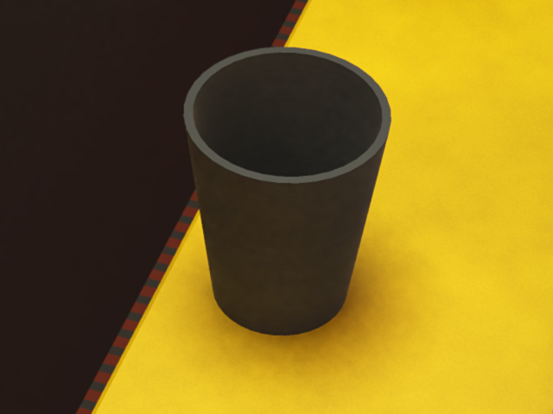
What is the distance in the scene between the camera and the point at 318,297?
0.757m

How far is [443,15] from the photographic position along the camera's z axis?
903 mm

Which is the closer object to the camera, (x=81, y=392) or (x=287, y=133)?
(x=287, y=133)

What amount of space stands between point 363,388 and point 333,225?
0.203 ft

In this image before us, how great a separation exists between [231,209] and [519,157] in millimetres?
161

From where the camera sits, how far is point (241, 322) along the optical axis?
30.29 inches

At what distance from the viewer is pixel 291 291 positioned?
2.459ft

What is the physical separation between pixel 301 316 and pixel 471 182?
0.105 metres

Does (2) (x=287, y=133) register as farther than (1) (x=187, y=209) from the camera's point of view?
No

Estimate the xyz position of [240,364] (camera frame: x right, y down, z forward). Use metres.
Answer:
(-0.012, 0.054, 0.758)

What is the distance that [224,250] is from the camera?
745 millimetres

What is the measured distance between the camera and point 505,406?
0.748 meters

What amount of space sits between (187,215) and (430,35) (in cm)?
117.7

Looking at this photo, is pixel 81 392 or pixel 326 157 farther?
pixel 81 392

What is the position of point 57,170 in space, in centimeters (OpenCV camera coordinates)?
(-16.6, -2.8, 166.6)

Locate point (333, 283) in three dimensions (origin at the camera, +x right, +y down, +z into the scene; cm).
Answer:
(2.0, 2.6, 75.6)

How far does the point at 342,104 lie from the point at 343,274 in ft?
0.193

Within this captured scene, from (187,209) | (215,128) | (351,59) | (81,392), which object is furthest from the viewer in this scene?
(187,209)

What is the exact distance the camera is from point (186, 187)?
2.049m

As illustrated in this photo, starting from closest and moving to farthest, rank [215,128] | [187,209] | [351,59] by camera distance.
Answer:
[215,128], [351,59], [187,209]

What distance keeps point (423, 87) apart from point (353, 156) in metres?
0.117

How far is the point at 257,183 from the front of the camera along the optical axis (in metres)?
0.707

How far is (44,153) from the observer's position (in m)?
1.626
